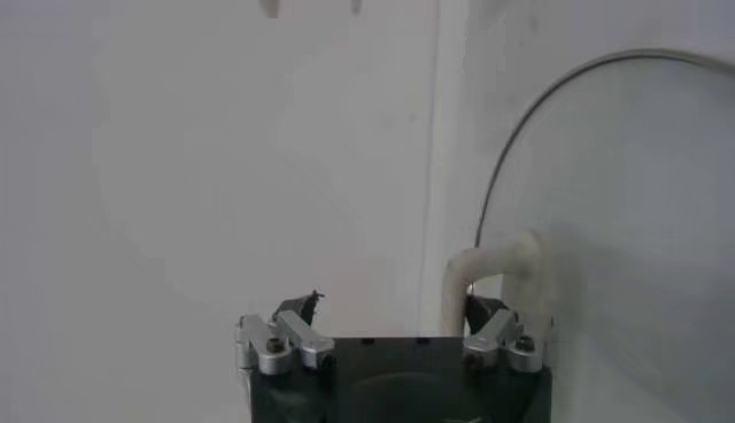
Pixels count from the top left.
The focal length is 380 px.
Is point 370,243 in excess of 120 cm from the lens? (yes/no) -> no
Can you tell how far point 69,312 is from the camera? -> 55.3 cm
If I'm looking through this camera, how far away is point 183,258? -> 56.7 cm
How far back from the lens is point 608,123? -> 17.6 cm
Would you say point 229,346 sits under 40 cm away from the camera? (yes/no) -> no
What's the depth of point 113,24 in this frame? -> 52.2 cm
